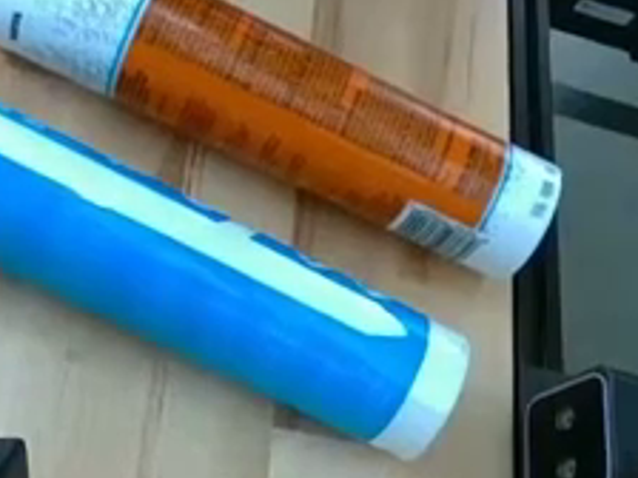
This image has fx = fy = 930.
Q1. Estimate the real-world distance between point <44, 129> and point <383, 376>. (Unit: centimetres) Roughly is fine.
A1. 14 cm.

Q2. Of point <92, 220> and point <84, 135>, which is a longer way from the camera?
A2. Point <84, 135>.

Q3. Find which of point <448, 66> and point <383, 376> lies farther from the camera.
A3. Point <448, 66>.

Q4. how far is it point <448, 66> to point <254, 473>
(Unit: centimetres) Roughly is fine.
A4. 22 cm.

Q5. Estimate the camera's range to point <44, 129>. (Unit: centimetres) Roughly is fine.
A5. 30 cm.

